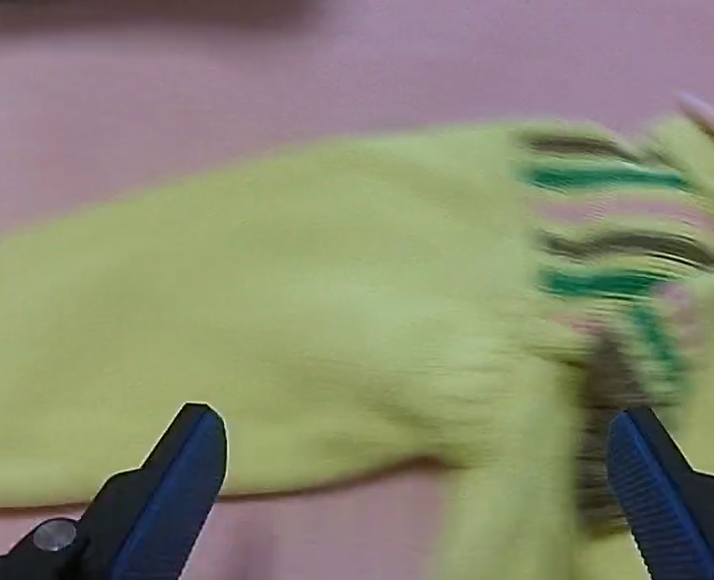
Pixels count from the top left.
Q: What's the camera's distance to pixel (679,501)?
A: 0.080m
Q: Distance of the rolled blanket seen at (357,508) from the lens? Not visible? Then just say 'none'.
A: none
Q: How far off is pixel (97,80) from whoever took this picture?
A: 0.237m
